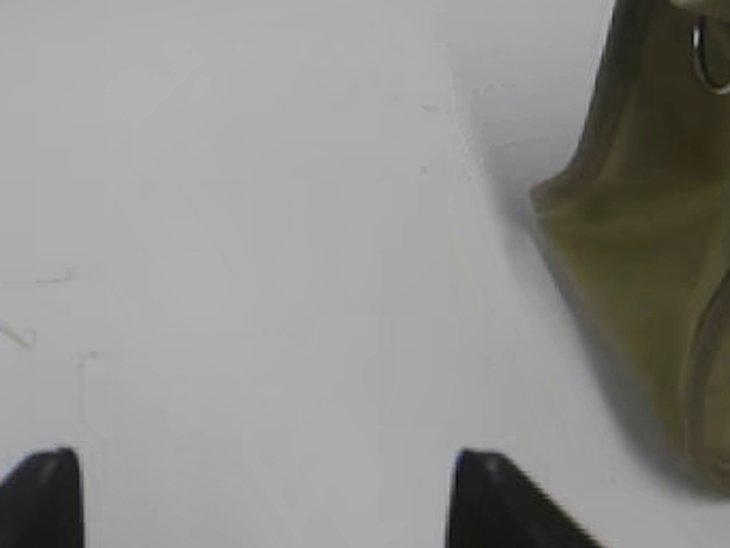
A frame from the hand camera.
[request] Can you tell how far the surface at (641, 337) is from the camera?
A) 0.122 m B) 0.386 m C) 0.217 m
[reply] B
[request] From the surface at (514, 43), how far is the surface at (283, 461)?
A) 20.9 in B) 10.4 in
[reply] B
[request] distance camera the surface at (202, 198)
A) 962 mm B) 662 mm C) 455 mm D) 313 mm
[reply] C
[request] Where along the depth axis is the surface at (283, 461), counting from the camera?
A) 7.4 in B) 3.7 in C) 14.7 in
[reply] C
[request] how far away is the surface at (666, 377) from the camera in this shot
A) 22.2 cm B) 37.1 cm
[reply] B
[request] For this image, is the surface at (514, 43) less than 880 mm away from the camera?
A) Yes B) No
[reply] A
